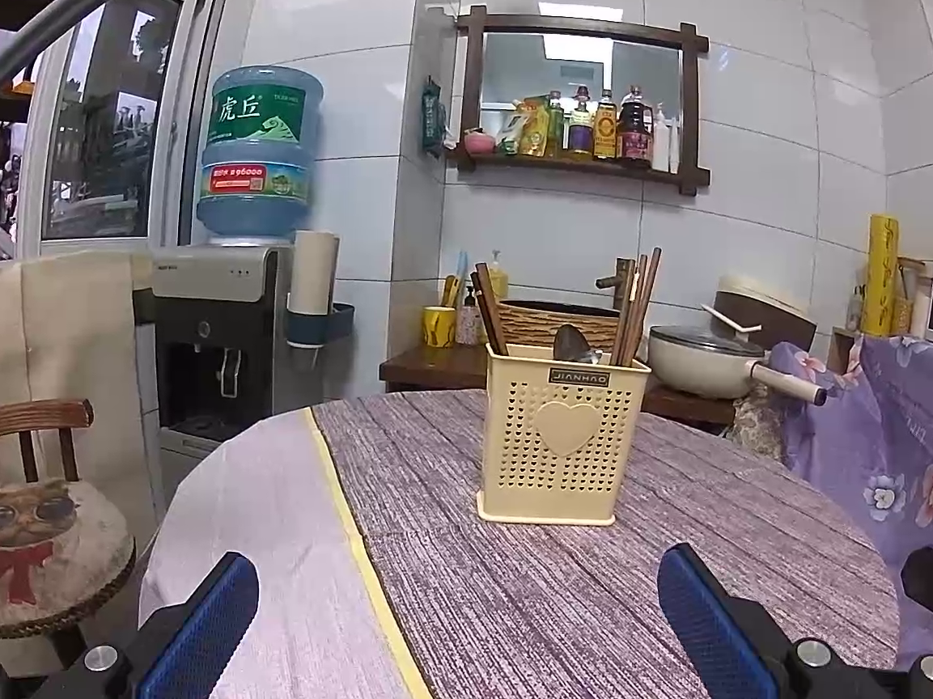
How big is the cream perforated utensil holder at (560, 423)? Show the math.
Actual span ≈ 13.3 cm
Edges: (484, 431), (630, 441)
Span in the image = sqrt((630 - 484)^2 + (441 - 431)^2) = 146 px
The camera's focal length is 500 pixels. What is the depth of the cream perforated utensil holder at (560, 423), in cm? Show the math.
Depth = focal length * actual span / span in the image = 500 * 13.3 / 146 = 45.5 cm
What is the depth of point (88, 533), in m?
0.491
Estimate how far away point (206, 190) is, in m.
0.877
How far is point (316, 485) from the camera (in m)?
0.480
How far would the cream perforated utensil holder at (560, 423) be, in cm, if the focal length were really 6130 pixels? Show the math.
Depth = focal length * actual span / span in the image = 6130 * 13.3 / 146 = 558.4 cm
